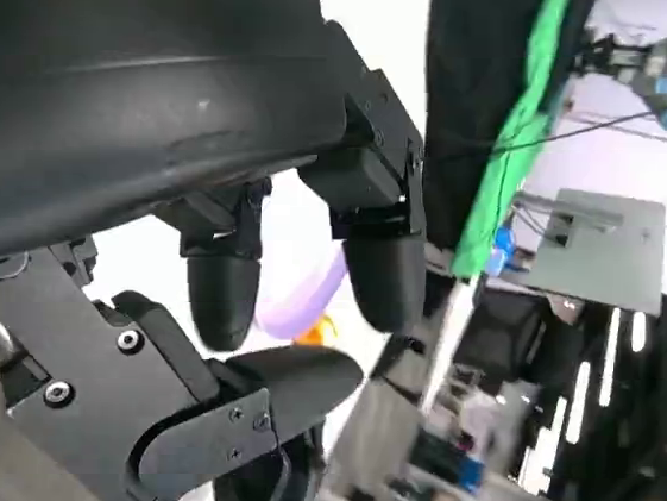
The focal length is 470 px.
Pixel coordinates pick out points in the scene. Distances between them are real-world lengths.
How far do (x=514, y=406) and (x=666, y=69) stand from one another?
5.347m

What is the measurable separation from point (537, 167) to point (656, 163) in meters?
0.498

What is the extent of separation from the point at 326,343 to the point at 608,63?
1.092 meters

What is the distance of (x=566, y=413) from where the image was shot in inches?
208.10

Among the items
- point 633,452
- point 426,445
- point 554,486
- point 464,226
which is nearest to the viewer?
point 464,226

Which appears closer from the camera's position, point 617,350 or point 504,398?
point 617,350

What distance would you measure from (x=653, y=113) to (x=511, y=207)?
48.8cm

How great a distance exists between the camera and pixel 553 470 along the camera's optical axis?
5.075 m

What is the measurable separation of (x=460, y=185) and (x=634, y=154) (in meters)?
1.512

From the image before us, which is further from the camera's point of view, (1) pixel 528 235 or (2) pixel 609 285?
(1) pixel 528 235

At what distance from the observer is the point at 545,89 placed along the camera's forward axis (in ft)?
3.579

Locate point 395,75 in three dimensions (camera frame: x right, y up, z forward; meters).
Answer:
(0.067, 0.190, 0.512)

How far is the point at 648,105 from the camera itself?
1.282 metres

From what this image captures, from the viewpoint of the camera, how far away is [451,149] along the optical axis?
36.89 inches

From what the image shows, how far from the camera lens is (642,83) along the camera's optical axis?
46.30 inches

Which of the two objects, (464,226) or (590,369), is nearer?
(464,226)

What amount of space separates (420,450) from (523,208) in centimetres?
496.4

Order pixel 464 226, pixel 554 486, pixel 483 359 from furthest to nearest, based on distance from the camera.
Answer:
pixel 554 486, pixel 483 359, pixel 464 226

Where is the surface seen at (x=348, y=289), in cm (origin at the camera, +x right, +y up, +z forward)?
(2.0, -5.1, 59.8)

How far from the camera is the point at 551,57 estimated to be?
90.8cm

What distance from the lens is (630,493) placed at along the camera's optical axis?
3.961 metres

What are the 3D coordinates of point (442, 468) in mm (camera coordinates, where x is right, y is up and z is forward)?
(1306, -2612, 5441)

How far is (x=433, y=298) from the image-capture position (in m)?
1.721
